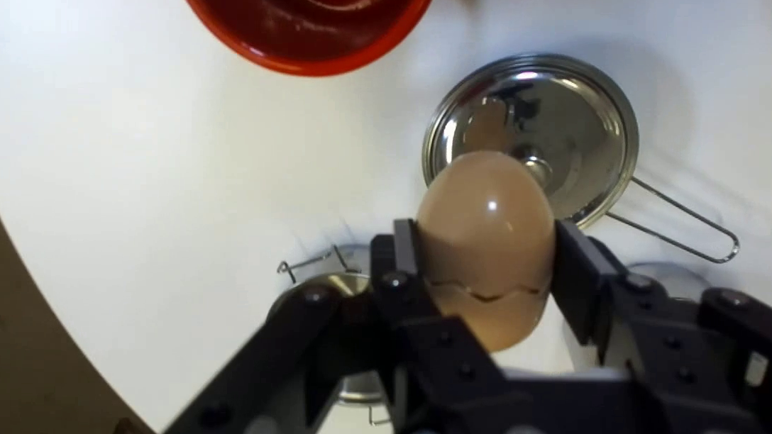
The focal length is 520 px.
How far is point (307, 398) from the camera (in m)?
0.112
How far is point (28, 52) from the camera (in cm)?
28.0
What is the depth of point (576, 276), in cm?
14.6
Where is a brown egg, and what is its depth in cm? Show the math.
Pixel: (484, 219)
Opposite edges: (474, 152), (504, 347)
Size in pixels = √((504 - 474)² + (347 - 152)²) = 197 px
Real size ≈ 6.0 cm
Depth = focal length · real size / size in pixels = 520 · 6.0 / 197 = 15.8 cm
